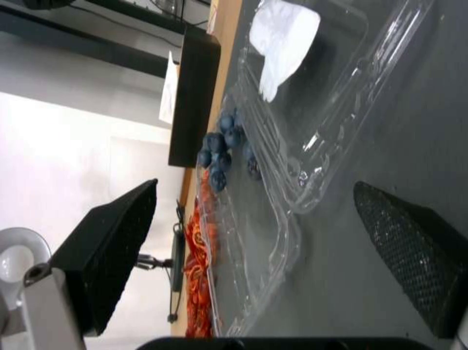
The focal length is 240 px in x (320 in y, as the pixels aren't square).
The lid seen at (312, 92) to pixel (30, 128), how far (cm)? Digits only.
73.7
Find out if the lid seen at (312, 92) is farther than 10 cm from the camera
(yes/no)
yes
Is pixel (99, 224) less than 5 cm out from the lens? (yes/no)
no
